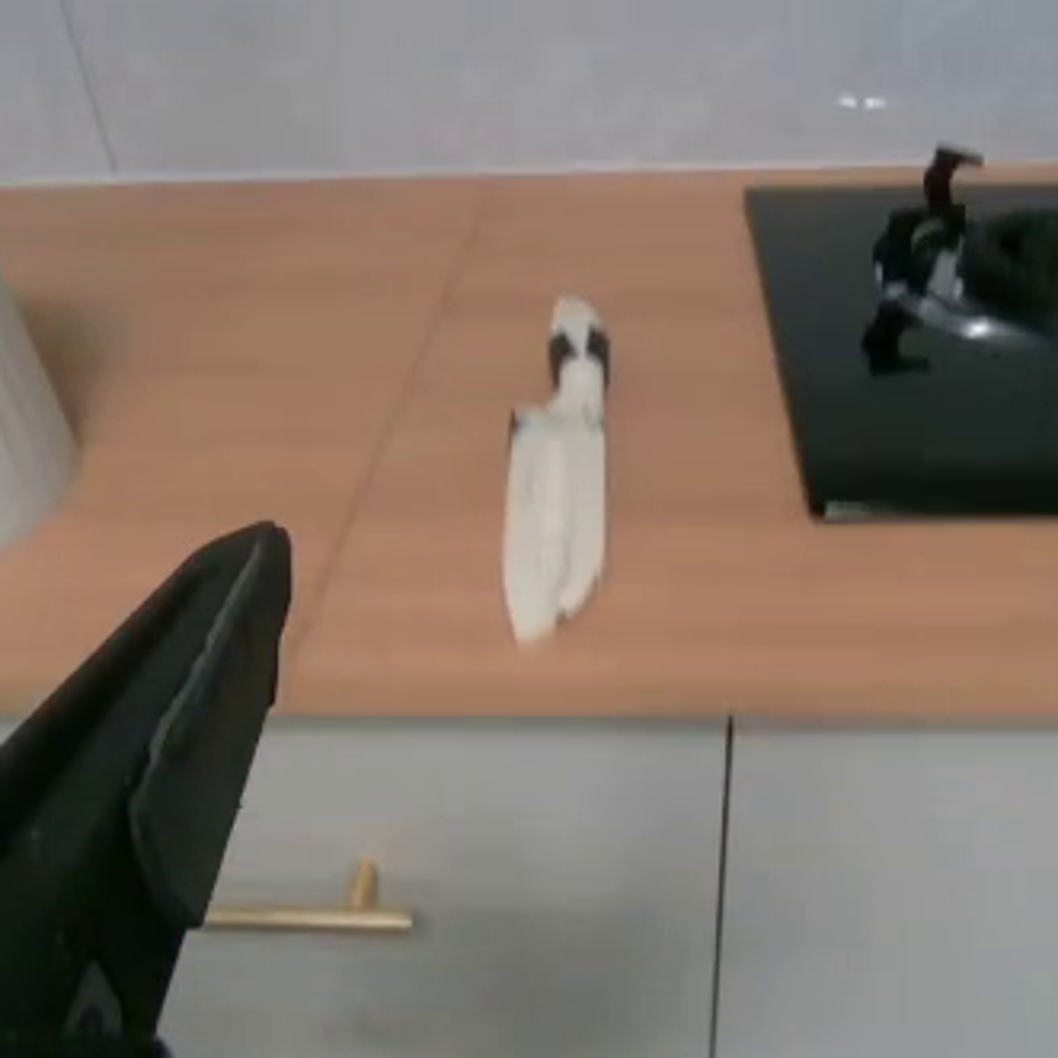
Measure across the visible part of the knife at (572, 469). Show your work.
Actual size: about 3.8 cm
Edge pixels: (511, 468), (607, 471)
Size in pixels = sqrt((607 - 511)^2 + (471 - 468)^2) = 96 px
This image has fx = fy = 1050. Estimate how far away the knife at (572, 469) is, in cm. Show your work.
Depth = focal length * actual size / size in pixels = 1050 * 3.8 / 96 = 41.6 cm
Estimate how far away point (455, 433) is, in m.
0.45
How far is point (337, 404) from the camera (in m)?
0.47
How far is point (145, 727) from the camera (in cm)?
9.0
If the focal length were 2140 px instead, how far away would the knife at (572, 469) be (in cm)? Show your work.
Depth = focal length * actual size / size in pixels = 2140 * 3.8 / 96 = 84.7 cm
